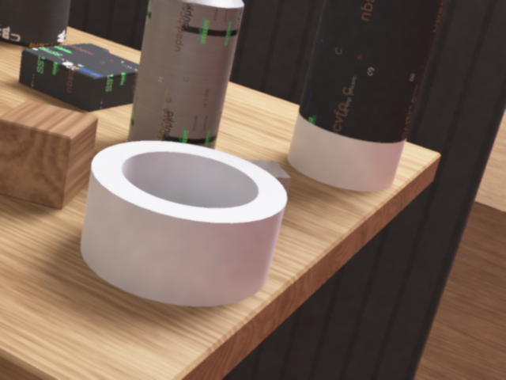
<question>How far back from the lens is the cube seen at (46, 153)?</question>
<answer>The distance from the camera to the cube seen at (46, 153) is 46.5 centimeters.</answer>
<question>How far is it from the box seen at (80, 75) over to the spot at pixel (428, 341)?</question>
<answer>A straight line from the box seen at (80, 75) to the spot at pixel (428, 341) would be 181.7 centimeters long.</answer>
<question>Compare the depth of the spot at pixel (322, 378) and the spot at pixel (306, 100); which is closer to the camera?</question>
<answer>Comparing how far the spot at pixel (322, 378) and the spot at pixel (306, 100) are from the camera, the nearer is the spot at pixel (306, 100).</answer>
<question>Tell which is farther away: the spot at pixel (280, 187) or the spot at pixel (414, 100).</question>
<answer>In terms of distance to the camera, between the spot at pixel (280, 187) and the spot at pixel (414, 100) the larger belongs to the spot at pixel (414, 100).</answer>
